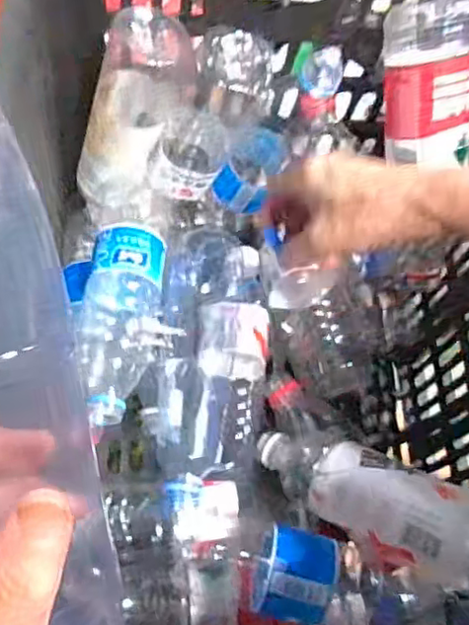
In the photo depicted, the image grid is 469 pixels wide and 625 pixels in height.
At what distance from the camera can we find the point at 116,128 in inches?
22.27

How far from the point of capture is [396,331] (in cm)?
65.5

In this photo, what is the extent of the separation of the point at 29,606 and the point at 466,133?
476 mm

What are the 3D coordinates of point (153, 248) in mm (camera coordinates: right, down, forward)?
(-69, -51, 528)

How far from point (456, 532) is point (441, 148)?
28.7 cm

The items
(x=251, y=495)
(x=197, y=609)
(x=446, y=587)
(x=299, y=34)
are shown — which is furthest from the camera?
(x=299, y=34)

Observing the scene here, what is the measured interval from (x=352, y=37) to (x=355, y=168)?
19.0 cm

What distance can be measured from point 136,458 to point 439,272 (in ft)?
1.04

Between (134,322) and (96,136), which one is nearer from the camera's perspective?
(134,322)

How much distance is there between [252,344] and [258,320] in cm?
2.2

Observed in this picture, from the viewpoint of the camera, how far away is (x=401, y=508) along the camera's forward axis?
423 mm

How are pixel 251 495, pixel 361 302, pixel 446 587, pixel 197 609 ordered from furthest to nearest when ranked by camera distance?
1. pixel 361 302
2. pixel 251 495
3. pixel 197 609
4. pixel 446 587

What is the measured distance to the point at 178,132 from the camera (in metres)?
0.56

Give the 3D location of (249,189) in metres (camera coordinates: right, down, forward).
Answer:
(0.010, -0.108, 0.591)

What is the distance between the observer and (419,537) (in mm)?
413

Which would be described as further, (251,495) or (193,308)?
(193,308)

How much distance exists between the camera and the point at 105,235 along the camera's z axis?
0.53 m

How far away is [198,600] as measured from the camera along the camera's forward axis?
44.1 cm

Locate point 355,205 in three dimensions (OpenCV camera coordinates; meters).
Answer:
(0.074, -0.064, 0.416)

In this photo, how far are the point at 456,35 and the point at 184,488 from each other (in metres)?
0.38

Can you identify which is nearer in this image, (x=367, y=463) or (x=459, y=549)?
(x=459, y=549)

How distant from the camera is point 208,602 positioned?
1.448 ft

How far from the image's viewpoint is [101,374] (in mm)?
533
